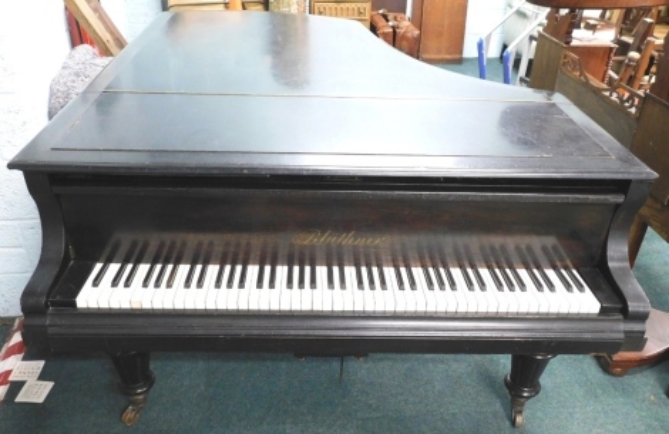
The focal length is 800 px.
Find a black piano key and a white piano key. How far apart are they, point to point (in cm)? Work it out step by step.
Black piano key: pixel (106, 263), depth: about 175.9 cm
White piano key: pixel (106, 285), depth: about 170.0 cm
Difference across the image: about 4.5 cm
Depth difference = 175.9 - 170.0 = 5.9 cm
Distance = sqrt(difference across the image^2 + depth difference^2) = sqrt(4.5^2 + 5.9^2) = 7.4 cm
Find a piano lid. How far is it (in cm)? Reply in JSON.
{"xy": [306, 108], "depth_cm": 196.7}
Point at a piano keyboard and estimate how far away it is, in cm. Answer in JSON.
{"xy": [332, 283], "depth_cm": 173.5}
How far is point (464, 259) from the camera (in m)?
1.785
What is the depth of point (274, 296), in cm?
170.1
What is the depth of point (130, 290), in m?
1.688
